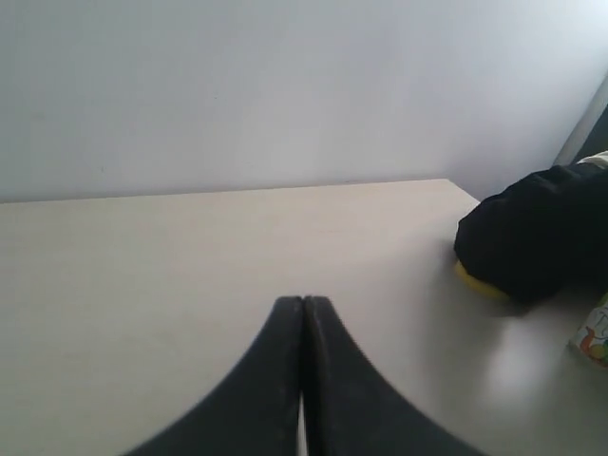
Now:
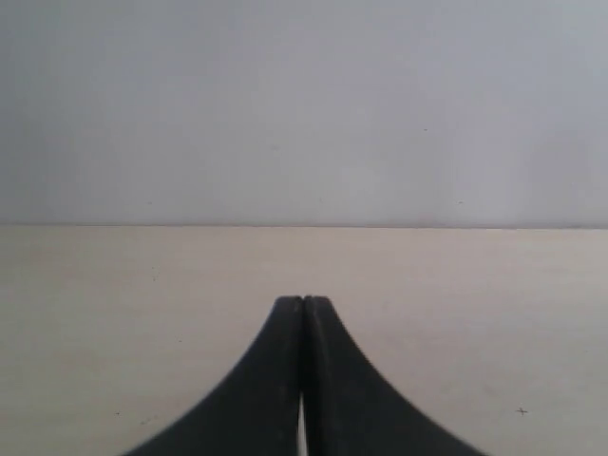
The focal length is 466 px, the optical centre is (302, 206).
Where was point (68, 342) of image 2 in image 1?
out of view
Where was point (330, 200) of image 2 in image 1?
[112, 172]
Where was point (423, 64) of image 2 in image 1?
[208, 35]
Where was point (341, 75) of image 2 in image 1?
[115, 42]
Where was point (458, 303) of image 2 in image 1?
[234, 284]
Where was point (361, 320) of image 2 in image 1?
[135, 319]
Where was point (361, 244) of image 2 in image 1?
[147, 220]
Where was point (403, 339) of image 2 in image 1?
[175, 335]
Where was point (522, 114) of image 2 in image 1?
[306, 88]
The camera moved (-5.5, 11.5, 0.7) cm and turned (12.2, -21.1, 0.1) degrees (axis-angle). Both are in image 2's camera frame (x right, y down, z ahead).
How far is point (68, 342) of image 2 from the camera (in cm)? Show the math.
Same point in image 1: out of view, so can't triangulate
Estimated depth: about 43.3 cm
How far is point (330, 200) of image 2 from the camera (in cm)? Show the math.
Same point in image 1: (112, 172)
Lens distortion: small
Corrected for the turn = (112, 172) rotated by (-12.2, 21.1, -0.1) degrees = (293, 272)
Parallax in y = 272 - 200 = 72 px
Pixels from centre = 272 - 206 = 66 px
Depth = (focal length * move down - pixels from centre * move ahead) / parallax = (466 * 11.5 - 66 * 0.7) / 72 = (5359 - 46.2) / 72 = 5312.8 / 72 = 73.8 cm
